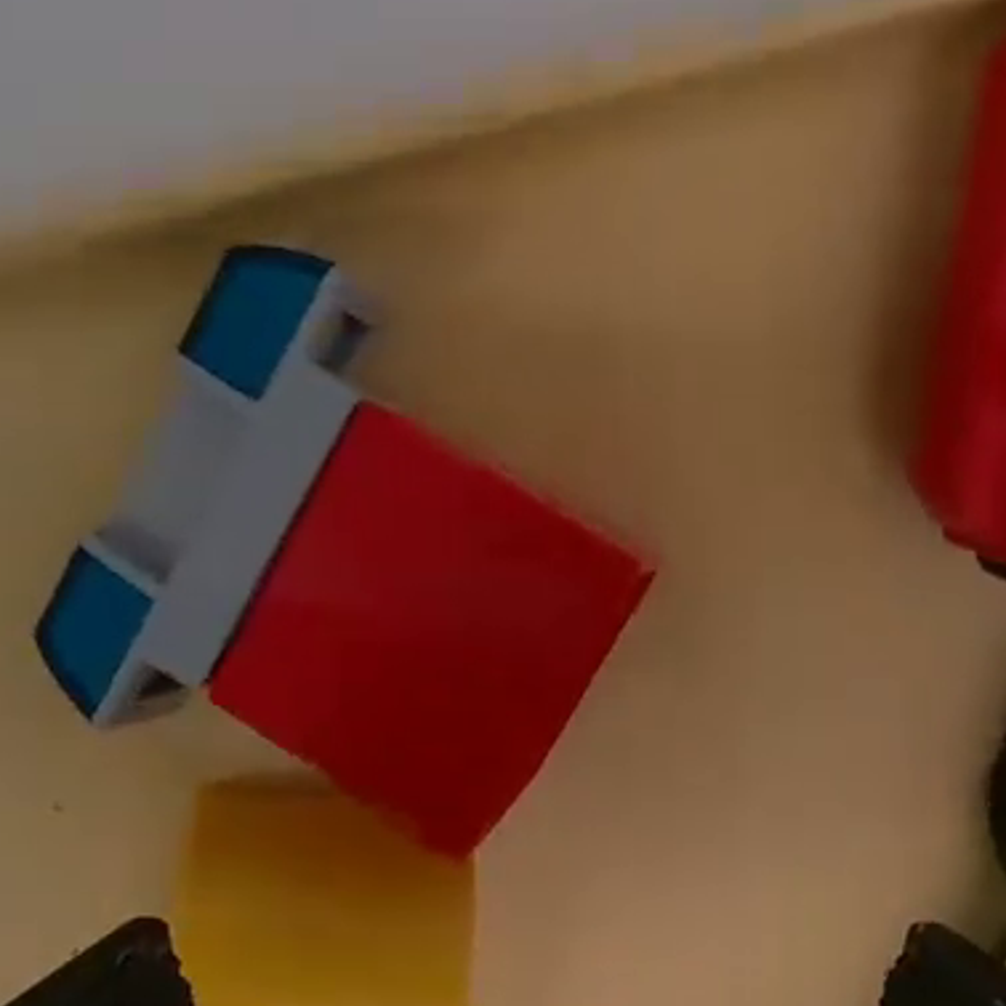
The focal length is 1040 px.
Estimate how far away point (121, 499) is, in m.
0.107
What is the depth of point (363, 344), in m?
0.113
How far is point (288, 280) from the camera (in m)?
0.099
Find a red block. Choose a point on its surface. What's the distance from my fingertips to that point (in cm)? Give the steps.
Where the fingertips would meet: pixel (533, 980), depth ≈ 9.5 cm
Red block: pixel (432, 621), depth ≈ 9.7 cm
Forward = object depth − fingertip depth = 9.7 − 9.5 = 0.2 cm
Right of the fingertips ≈ -0.9 cm
Down from the fingertips ≈ -3.3 cm
Distance = √(forward² + right² + down²) = √(0.2² + (-0.9)² + (-3.3)²) = 3.4 cm
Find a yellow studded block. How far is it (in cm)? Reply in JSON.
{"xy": [326, 927], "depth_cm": 11.3}
